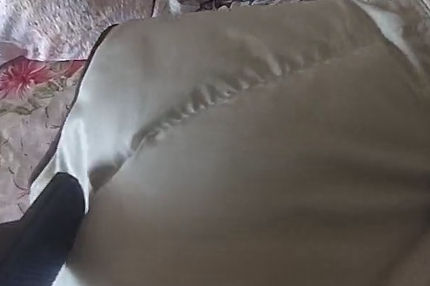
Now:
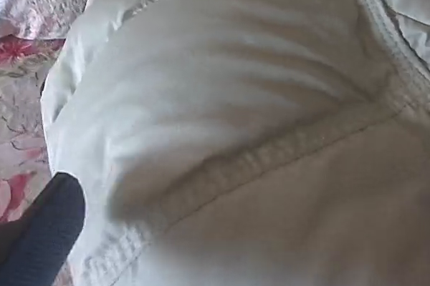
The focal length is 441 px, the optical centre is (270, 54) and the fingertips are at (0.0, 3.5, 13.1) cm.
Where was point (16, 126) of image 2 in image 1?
[23, 182]
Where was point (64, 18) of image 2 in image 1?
[75, 39]
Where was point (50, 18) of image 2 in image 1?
[58, 39]
